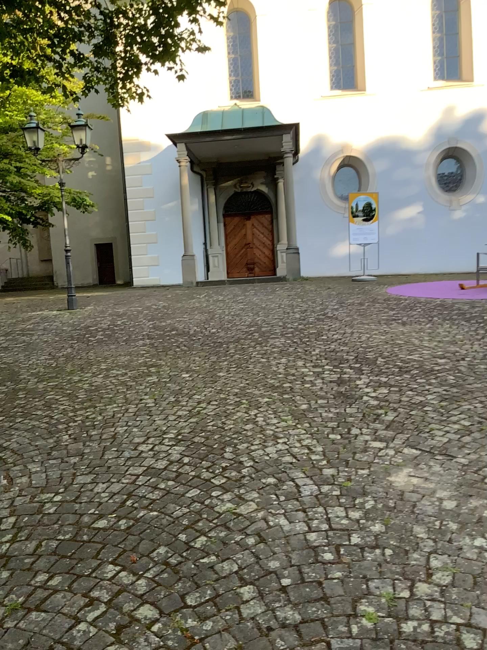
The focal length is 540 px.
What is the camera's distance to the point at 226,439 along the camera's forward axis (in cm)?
336

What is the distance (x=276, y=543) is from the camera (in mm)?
2193

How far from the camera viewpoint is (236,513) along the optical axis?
8.01ft

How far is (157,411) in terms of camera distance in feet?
13.1

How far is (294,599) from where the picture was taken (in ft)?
6.10

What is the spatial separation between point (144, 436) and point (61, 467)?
58 cm

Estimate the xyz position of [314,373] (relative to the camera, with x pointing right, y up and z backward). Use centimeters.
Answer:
(63, -48, -473)

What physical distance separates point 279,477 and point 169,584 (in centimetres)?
94

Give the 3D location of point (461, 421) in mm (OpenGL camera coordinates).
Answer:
(1380, -651, -3418)

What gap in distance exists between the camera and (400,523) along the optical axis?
2299 millimetres

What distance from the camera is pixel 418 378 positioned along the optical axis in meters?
4.35

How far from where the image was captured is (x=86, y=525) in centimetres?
243

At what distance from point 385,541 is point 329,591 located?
0.40m

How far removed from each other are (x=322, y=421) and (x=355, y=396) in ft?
1.90

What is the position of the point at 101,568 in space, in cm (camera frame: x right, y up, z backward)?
(-55, -97, -211)

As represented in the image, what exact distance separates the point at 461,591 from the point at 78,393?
346 cm

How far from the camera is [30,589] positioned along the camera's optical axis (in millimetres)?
2023
